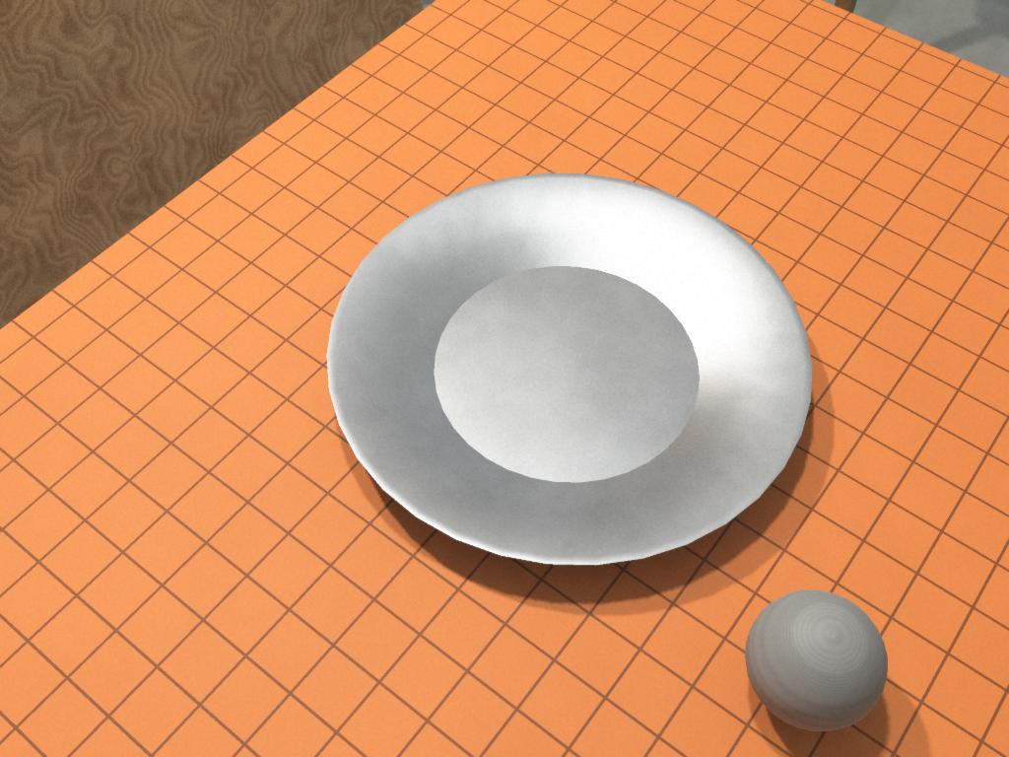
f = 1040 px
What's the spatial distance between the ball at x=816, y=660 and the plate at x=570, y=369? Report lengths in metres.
0.151 metres
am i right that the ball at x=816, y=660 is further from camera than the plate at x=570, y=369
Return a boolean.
false
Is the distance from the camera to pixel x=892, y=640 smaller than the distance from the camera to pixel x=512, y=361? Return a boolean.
true
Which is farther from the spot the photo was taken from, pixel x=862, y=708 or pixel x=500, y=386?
pixel x=500, y=386
